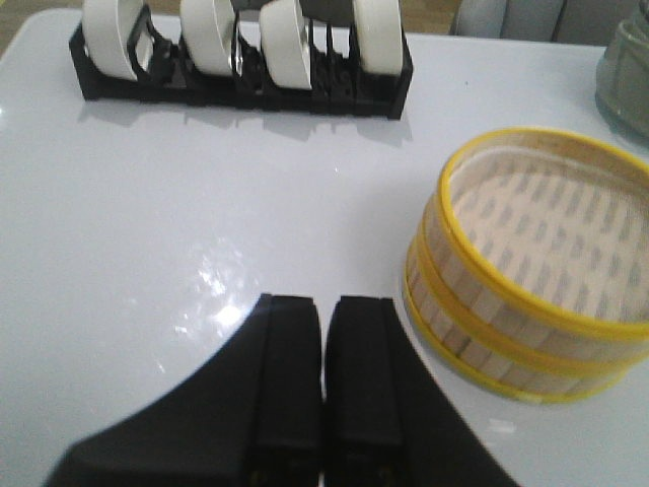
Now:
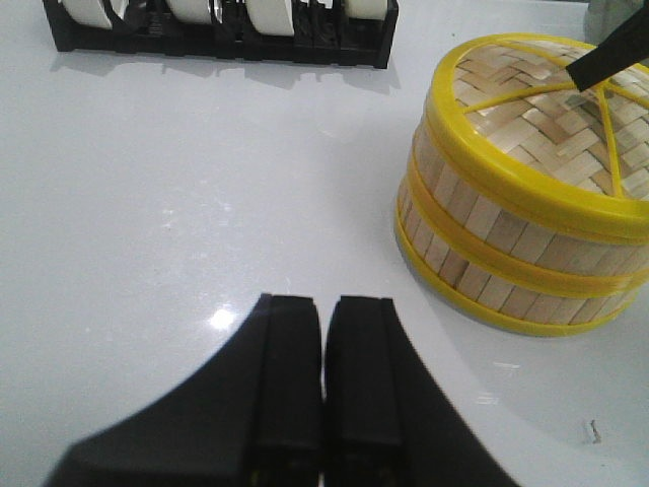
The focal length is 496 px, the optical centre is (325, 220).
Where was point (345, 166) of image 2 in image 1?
[357, 224]
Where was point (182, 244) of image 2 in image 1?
[203, 306]
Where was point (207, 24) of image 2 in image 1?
[228, 77]
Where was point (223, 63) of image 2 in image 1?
[243, 113]
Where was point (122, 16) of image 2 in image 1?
[146, 68]
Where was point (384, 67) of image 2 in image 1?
[398, 118]
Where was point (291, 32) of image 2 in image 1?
[308, 87]
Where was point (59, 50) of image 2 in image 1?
[85, 98]
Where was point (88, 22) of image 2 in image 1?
[113, 73]
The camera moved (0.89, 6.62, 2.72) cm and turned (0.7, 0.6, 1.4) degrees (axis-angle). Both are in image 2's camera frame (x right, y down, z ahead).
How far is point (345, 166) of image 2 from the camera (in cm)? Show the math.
Same point in image 1: (357, 224)
Lens distortion: small
With the camera's turn undone = (357, 224) rotated by (-0.7, -0.6, -1.4) degrees = (352, 229)
Parallax in y = 229 - 166 = 63 px
Pixels from centre = 229 - 220 = 9 px
Depth = (focal length * move down - pixels from centre * move ahead) / parallax = (496 * 6.62 - 9 * 2.72) / 63 = (3283.52 - 24.48) / 63 = 3259.04 / 63 = 51.7 cm
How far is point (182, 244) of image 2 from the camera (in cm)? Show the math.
Same point in image 1: (203, 306)
Lens distortion: small
With the camera's turn undone = (203, 306) rotated by (-0.7, -0.6, -1.4) degrees = (199, 316)
Parallax in y = 316 - 244 = 72 px
Pixels from centre = 316 - 220 = 96 px
Depth = (focal length * move down - pixels from centre * move ahead) / parallax = (496 * 6.62 - 96 * 2.72) / 72 = (3283.52 - 261.12) / 72 = 3022.4 / 72 = 42.0 cm
